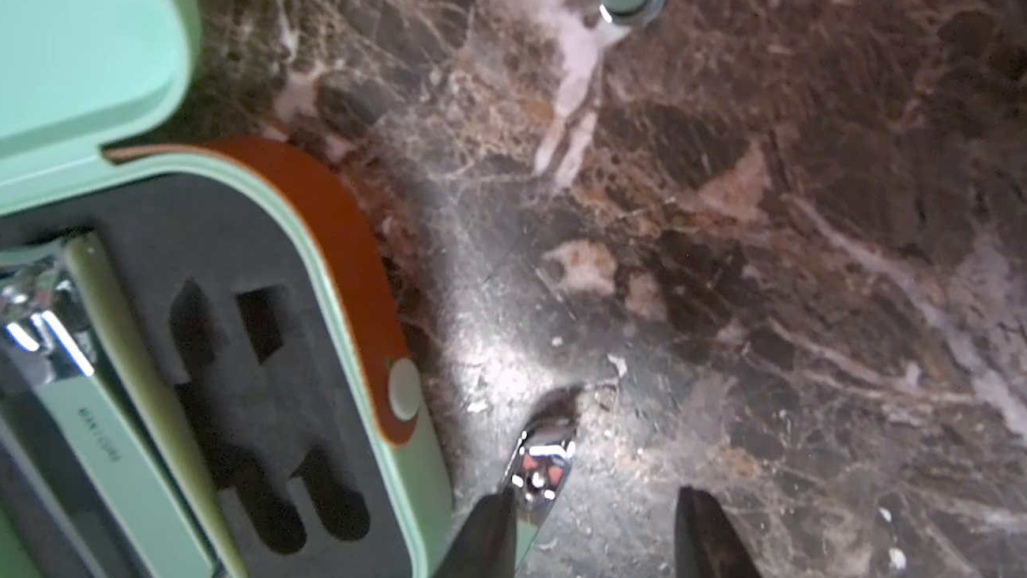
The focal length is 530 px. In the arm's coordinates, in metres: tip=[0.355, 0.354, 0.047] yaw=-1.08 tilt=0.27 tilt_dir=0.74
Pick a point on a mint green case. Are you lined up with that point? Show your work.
Mint green case: pixel (20, 43)
Spot straight below the gripper: (601, 427)
Error right in the image ≈ -0.096 m
Error up in the image ≈ 0.076 m
Image right, in the arm's axes = (cos(yaw), sin(yaw)) = (cos(-1.08), sin(-1.08)) = (0.471, -0.882)
Image up, in the arm's axes = (-sin(yaw), cos(yaw)) = (0.882, 0.471)
Move = error right × image right + error up × image up = -0.096 × (0.471, -0.882) + 0.076 × (0.882, 0.471) = (0.022, 0.120) m
Goal = tip + move = (0.355, 0.354) + (0.022, 0.120) = (0.377, 0.474) m
Distance to move = √(0.022² + 0.120²) = 0.122 m
Lined up (within 0.02 m)? 0.122 ≥ 0.02, so no
